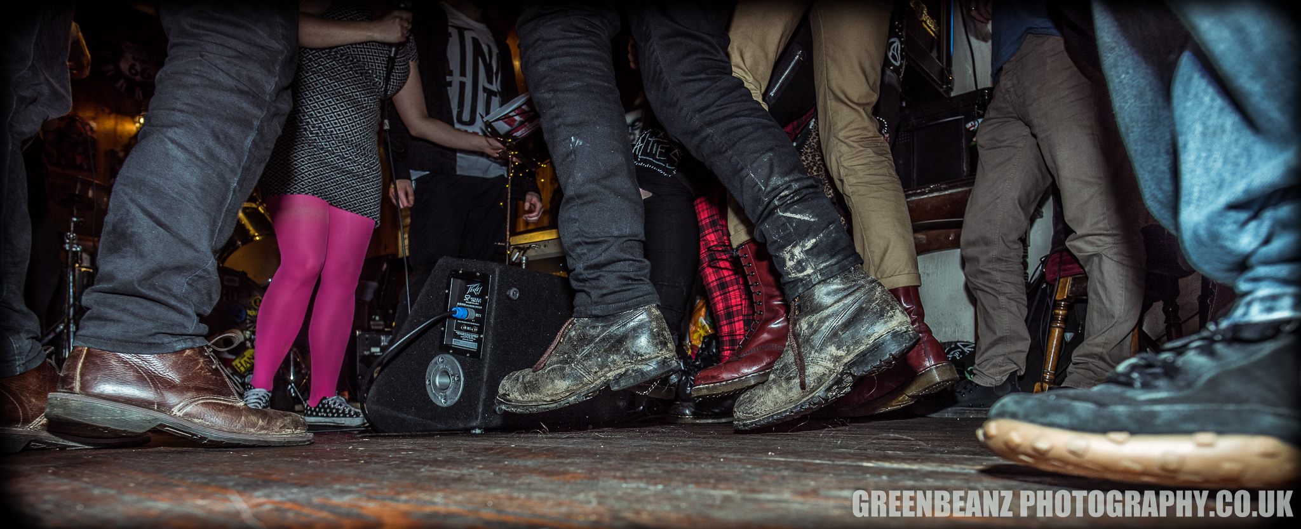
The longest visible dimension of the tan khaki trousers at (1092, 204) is 0.85 m.
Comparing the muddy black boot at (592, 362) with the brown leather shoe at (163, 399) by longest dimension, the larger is the brown leather shoe.
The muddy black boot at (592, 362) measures 0.11 m across.
